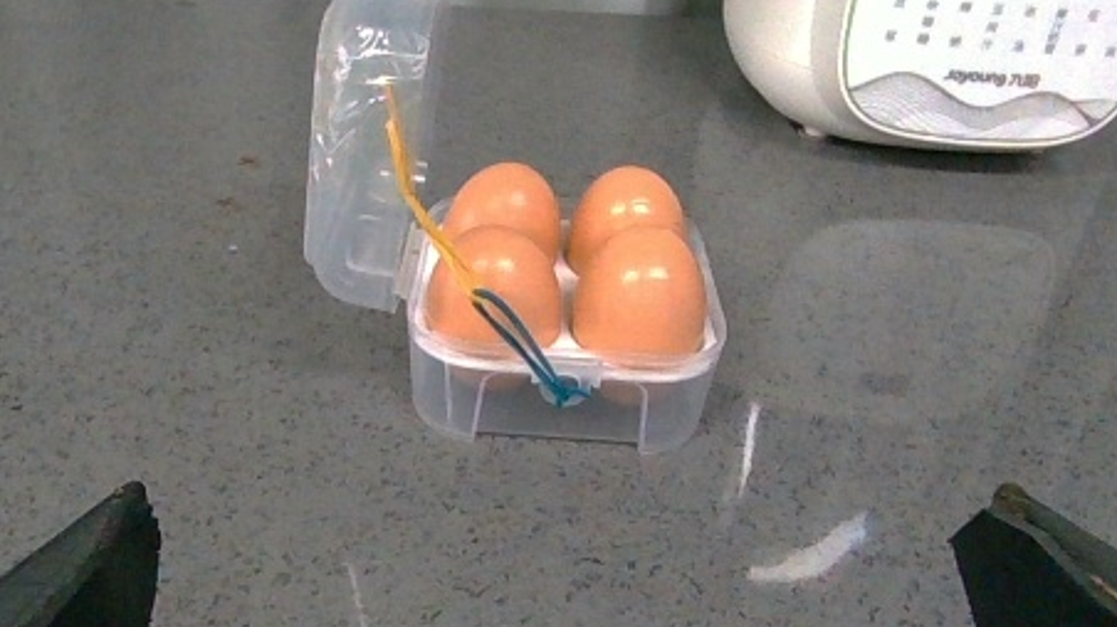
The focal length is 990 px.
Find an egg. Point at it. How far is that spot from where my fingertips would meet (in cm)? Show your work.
Where the fingertips would meet: at (557, 521), depth ≈ 10.2 cm
Egg: at (507, 193), depth ≈ 32.8 cm
Ahead = object depth - fingertip depth = 32.8 - 10.2 = 22.6 cm
Right of the fingertips ≈ 0.3 cm
Down from the fingertips ≈ -6.1 cm
Straight-line distance = sqrt(ahead^2 + right^2 + down^2) = sqrt(22.6^2 + 0.3^2 + (-6.1)^2) = 23.4 cm
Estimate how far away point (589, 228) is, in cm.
32.9
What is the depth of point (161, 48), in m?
0.623
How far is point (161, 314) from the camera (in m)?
0.363
